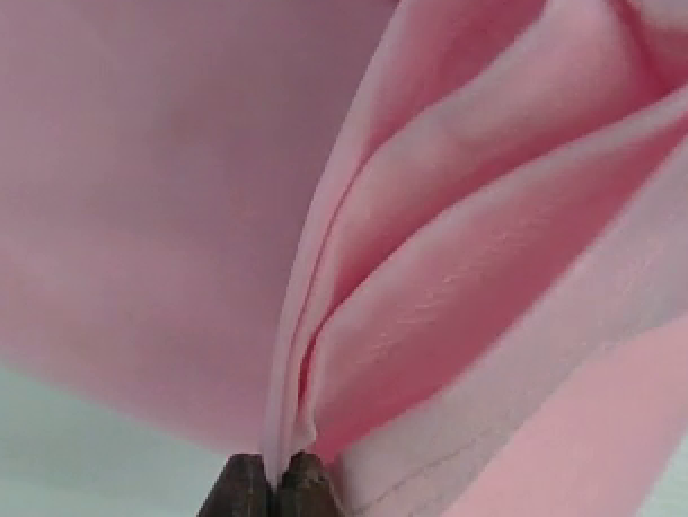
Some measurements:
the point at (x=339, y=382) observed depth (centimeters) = 14.3
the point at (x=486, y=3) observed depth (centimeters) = 13.9
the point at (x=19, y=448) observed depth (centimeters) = 22.4
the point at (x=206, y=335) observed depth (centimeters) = 22.0
